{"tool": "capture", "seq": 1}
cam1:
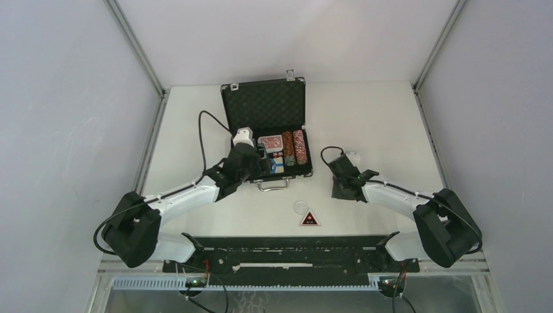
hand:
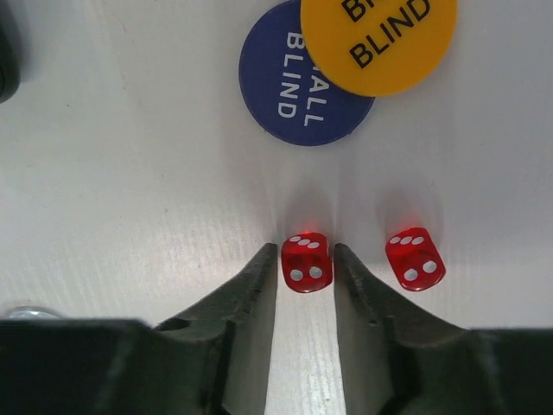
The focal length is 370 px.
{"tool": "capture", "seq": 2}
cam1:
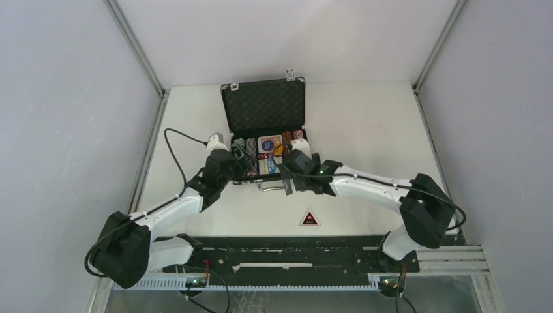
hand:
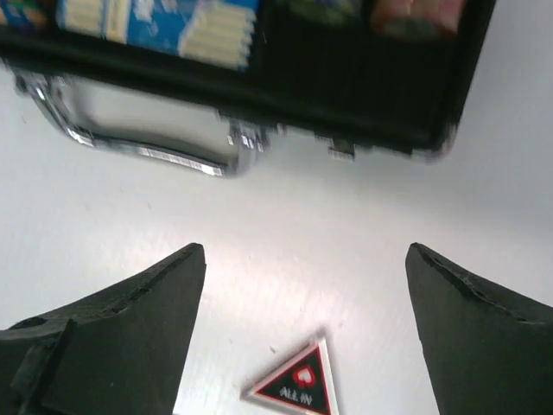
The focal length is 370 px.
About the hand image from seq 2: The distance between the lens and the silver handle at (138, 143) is 21 centimetres.
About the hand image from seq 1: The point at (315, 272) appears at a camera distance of 13 centimetres.
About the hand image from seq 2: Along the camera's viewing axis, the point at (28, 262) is 24 centimetres out.
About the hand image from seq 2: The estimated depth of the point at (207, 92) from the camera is 17 centimetres.
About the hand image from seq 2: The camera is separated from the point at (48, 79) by 19 centimetres.
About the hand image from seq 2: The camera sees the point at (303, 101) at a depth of 17 centimetres.
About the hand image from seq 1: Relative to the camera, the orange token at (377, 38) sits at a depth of 11 centimetres.
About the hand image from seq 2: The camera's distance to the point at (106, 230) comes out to 23 centimetres.
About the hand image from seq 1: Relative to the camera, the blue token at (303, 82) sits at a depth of 13 centimetres.
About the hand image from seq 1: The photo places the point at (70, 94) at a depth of 14 centimetres.
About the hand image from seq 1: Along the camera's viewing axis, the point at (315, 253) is 13 centimetres out.
